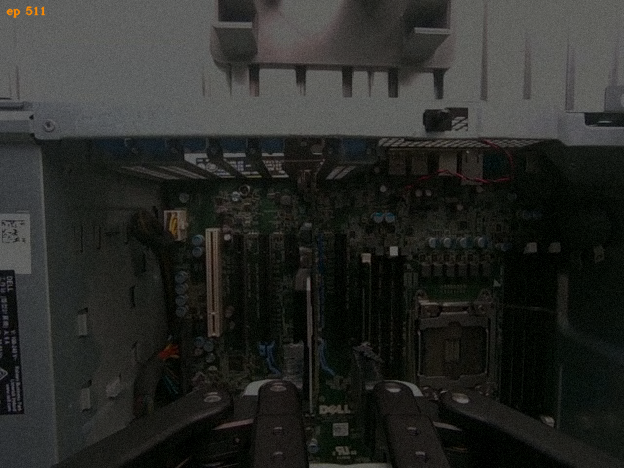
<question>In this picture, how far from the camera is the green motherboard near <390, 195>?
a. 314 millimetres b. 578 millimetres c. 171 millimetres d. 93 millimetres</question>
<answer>a. 314 millimetres</answer>
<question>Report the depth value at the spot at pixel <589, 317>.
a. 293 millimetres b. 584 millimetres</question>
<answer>a. 293 millimetres</answer>
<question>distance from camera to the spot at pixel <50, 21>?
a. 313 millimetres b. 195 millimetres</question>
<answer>a. 313 millimetres</answer>
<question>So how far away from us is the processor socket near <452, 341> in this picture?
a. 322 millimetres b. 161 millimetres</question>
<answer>a. 322 millimetres</answer>
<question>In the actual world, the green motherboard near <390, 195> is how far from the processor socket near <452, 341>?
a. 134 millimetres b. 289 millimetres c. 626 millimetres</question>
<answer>a. 134 millimetres</answer>
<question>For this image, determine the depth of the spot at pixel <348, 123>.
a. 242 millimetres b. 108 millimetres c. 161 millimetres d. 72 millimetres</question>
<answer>c. 161 millimetres</answer>
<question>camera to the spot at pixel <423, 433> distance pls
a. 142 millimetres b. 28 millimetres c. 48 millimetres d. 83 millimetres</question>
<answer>d. 83 millimetres</answer>
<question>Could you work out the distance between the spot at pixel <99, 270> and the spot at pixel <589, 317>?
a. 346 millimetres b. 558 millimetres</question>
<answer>a. 346 millimetres</answer>
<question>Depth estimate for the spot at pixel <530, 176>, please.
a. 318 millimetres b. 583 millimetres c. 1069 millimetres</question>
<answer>a. 318 millimetres</answer>
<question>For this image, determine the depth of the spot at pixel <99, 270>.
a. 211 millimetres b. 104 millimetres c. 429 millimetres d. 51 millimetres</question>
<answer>a. 211 millimetres</answer>
